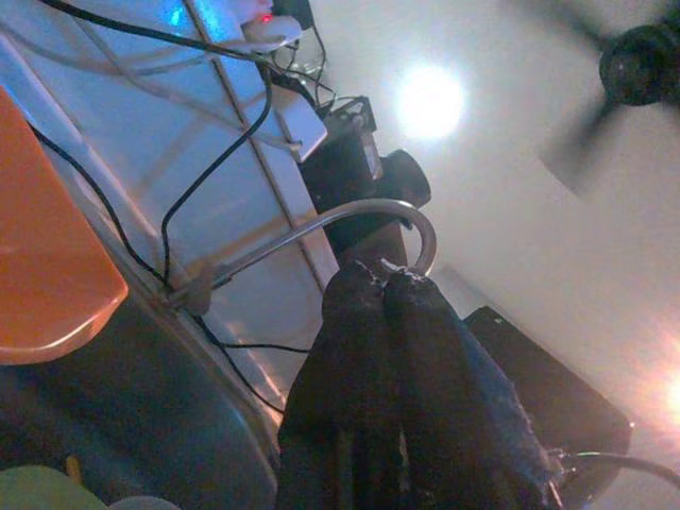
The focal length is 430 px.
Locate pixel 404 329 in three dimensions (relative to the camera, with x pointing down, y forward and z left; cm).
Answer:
(1.2, 7.2, -1.0)

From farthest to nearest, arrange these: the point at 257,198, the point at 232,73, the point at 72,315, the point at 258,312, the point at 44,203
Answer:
the point at 258,312
the point at 257,198
the point at 232,73
the point at 44,203
the point at 72,315

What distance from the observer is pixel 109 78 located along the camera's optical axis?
415 millimetres

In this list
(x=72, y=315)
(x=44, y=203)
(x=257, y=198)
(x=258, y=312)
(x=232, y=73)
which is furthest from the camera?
(x=258, y=312)

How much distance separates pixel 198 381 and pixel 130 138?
308 mm

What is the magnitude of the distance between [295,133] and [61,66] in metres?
0.24

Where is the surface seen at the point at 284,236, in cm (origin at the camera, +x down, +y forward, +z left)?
(-2.6, 55.4, 7.6)

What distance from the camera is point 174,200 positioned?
50.8 cm

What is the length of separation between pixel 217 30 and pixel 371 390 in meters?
0.46

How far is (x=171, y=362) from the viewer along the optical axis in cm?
51.7

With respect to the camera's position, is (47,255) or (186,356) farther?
(186,356)

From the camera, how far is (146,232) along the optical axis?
510 mm

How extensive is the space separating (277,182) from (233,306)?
0.685ft

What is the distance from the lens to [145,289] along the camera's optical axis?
48.3cm

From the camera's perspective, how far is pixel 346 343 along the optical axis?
6.8 centimetres

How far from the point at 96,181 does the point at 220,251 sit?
0.566 ft

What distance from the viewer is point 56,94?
406 millimetres

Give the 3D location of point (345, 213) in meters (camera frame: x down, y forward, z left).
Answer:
(-0.057, 0.554, -0.004)

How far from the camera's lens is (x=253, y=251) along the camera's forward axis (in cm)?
54.9

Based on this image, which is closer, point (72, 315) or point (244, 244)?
point (72, 315)

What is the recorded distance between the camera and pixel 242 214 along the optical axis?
1.822 ft

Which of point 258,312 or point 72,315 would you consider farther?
point 258,312
